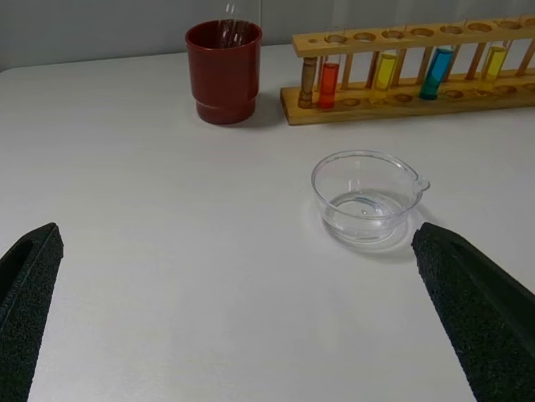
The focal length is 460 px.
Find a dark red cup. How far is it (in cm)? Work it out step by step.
Position in the image: (224, 71)
Edge pixels: (190, 72), (257, 72)
Apparent size = 257 - 190 = 67 px
True size ~ 7.2 cm
Distance from the camera = focal length * true size / apparent size = 460 * 7.2 / 67 = 49.4 cm
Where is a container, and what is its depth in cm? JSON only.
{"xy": [368, 196], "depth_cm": 41.4}
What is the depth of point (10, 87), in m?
0.626
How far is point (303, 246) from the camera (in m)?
0.379
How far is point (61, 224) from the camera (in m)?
0.424
